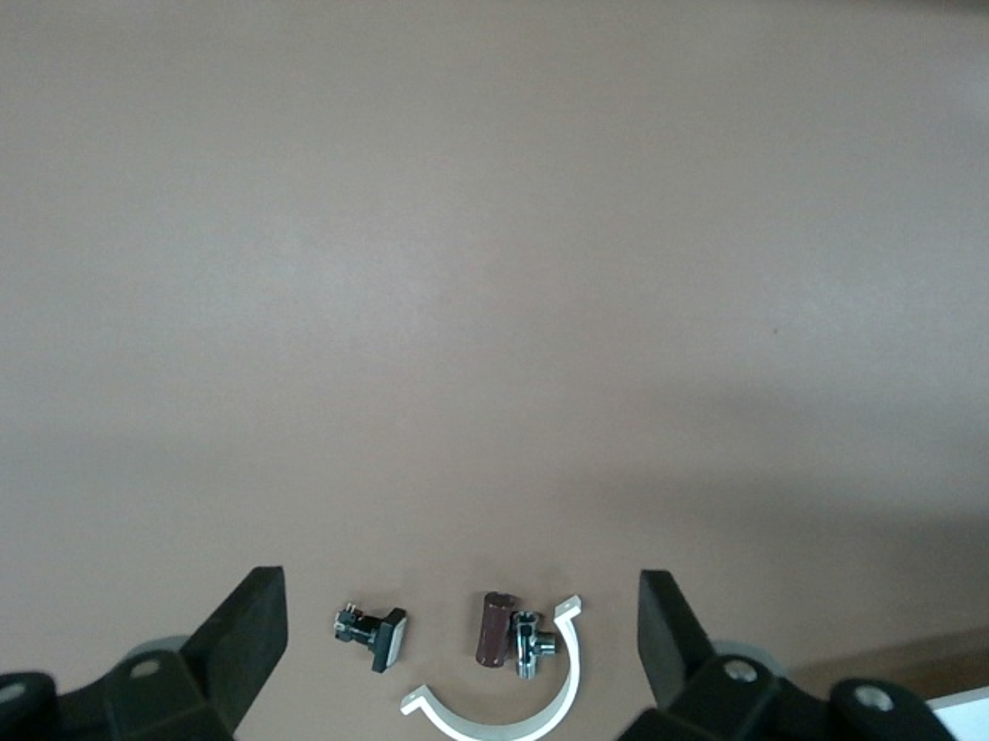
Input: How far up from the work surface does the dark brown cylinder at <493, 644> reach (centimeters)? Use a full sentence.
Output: As it sits, the dark brown cylinder at <493, 644> is 2.5 cm tall.
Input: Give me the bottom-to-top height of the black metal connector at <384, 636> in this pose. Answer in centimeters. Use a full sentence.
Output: As it sits, the black metal connector at <384, 636> is 2.9 cm tall.
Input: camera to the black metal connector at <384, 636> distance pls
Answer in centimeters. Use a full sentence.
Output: The black metal connector at <384, 636> lies at roughly 55.5 cm from the camera.
